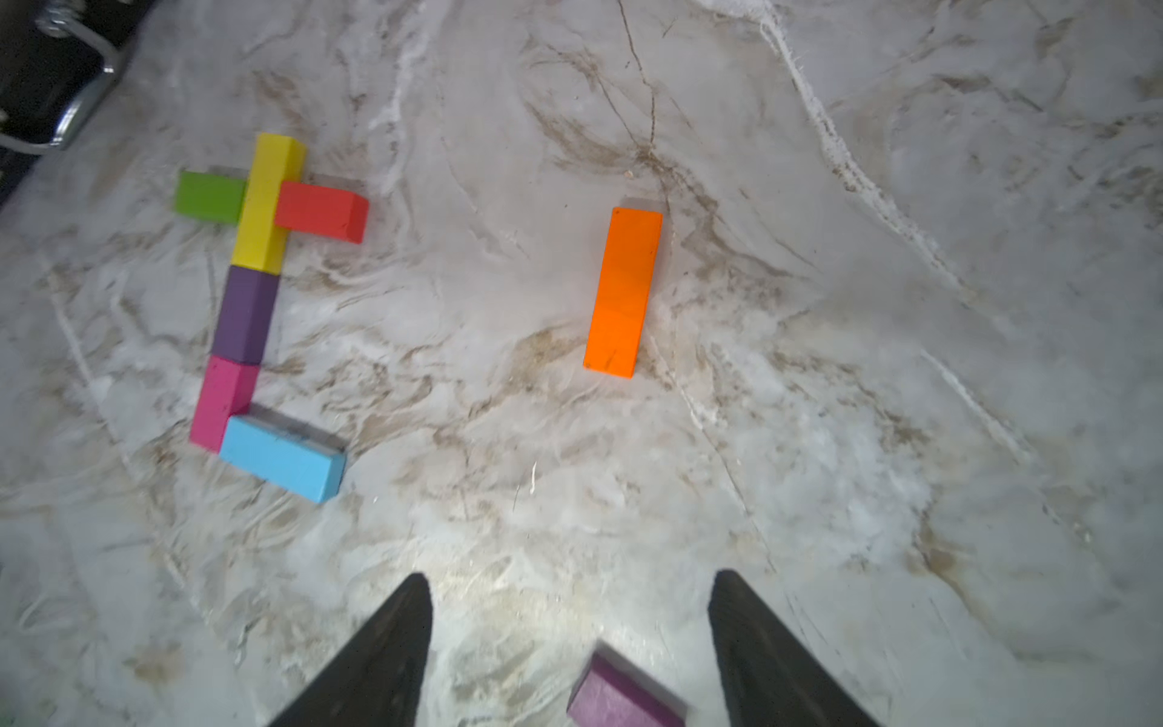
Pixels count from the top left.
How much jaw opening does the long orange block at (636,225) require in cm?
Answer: About 2.9 cm
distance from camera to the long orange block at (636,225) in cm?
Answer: About 23.0 cm
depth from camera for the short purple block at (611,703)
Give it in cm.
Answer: About 22.1 cm
